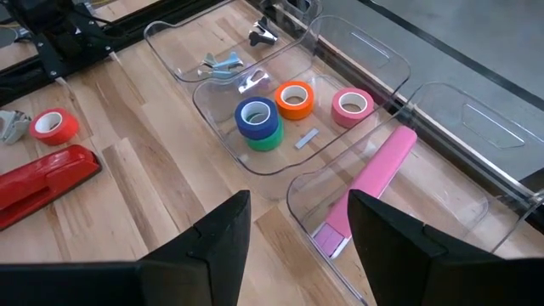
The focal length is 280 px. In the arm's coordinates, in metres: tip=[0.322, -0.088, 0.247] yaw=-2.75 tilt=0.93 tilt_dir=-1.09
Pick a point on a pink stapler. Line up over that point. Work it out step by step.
Pink stapler: pixel (373, 173)
Where the gripper would land: (310, 285)
Error right in the picture ≈ 0.078 m
Error up in the picture ≈ 0.106 m
Picture right, in the arm's axes = (cos(yaw), sin(yaw)) = (cos(-2.75), sin(-2.75)) = (-0.924, -0.382)
Picture up, in the arm's axes = (-sin(yaw), cos(yaw)) = (0.382, -0.924)
Move = error right × picture right + error up × picture up = 0.078 × (-0.924, -0.382) + 0.106 × (0.382, -0.924) = (-0.032, -0.128) m
Goal = tip + move = (0.322, -0.088) + (-0.032, -0.128) = (0.290, -0.216) m
Length of the move = √((-0.032)² + (-0.128)²) = 0.132 m
Lined up before the move (within 0.02 m)? 0.132 ≥ 0.02, so no
